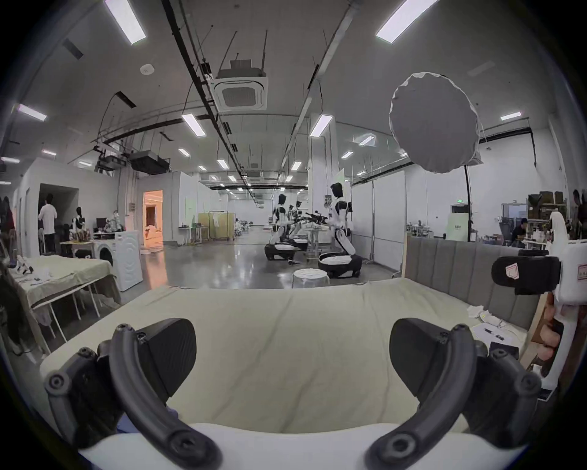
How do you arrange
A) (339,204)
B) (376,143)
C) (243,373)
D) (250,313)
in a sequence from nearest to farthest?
1. (243,373)
2. (250,313)
3. (339,204)
4. (376,143)

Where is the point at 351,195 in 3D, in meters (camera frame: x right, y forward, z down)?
(1.536, 4.404, -1.077)

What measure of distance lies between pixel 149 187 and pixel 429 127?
870.5cm

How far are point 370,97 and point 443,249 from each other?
5.876 metres

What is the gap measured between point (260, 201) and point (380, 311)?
25.025 ft

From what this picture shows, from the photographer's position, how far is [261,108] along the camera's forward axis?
2.931 metres

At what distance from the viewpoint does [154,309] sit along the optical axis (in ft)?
2.288

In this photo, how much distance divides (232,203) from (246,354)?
7917mm

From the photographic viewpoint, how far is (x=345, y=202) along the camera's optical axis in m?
2.599

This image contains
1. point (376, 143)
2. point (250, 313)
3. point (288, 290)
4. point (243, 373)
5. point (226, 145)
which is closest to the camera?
point (243, 373)

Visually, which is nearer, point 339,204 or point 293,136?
point 339,204

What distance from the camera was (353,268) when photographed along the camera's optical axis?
8.691 ft

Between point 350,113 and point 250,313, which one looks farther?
point 350,113

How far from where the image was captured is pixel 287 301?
3.174ft

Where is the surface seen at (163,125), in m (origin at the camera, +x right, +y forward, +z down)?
(-3.494, 3.146, -2.952)

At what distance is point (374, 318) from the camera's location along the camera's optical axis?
2.339 ft

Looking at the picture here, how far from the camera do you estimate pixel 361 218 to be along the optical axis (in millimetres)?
3949

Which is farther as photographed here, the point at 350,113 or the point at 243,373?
the point at 350,113

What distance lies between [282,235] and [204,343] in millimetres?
3786

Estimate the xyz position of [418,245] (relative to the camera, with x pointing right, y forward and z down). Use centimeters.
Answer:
(95.5, 111.8, 7.8)

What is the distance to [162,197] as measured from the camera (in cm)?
576.1

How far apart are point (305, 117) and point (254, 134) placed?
243.5 cm

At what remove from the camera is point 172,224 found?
19.319 feet
